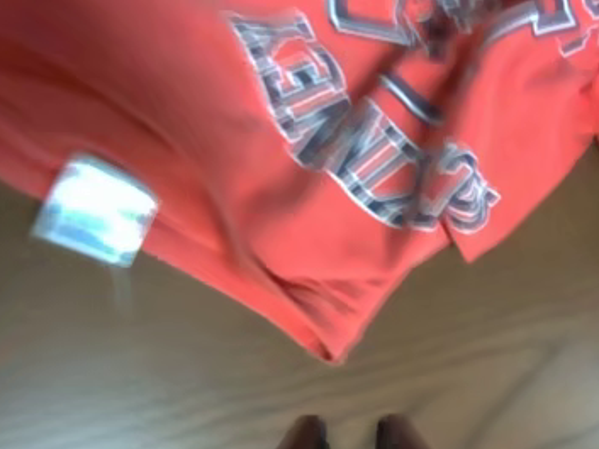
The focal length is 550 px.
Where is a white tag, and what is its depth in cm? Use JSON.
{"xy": [97, 214], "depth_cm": 21.7}
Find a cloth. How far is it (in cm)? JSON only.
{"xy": [353, 94], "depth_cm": 26.3}
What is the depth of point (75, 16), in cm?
20.8
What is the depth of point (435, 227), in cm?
26.1
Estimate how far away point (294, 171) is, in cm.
24.3
